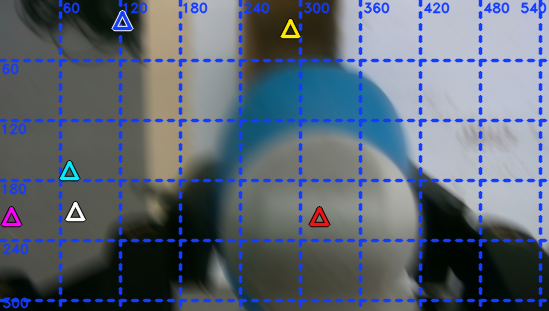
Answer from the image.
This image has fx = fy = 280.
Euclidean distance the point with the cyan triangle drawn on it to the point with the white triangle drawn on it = 17.9 centimeters
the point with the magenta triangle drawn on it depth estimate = 126.9 centimeters
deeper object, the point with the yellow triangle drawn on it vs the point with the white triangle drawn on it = The point with the white triangle drawn on it
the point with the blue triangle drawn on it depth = 116.9 centimeters
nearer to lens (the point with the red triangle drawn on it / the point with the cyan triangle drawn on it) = The point with the red triangle drawn on it
